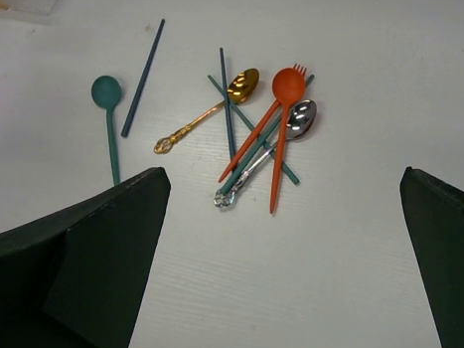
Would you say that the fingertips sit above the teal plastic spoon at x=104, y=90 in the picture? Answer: No
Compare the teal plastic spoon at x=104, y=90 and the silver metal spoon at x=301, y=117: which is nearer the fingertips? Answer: The silver metal spoon
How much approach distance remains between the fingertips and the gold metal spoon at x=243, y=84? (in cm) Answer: 27.3 cm
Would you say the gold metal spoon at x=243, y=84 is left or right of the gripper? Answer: Left
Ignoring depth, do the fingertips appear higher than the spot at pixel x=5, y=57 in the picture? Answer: No
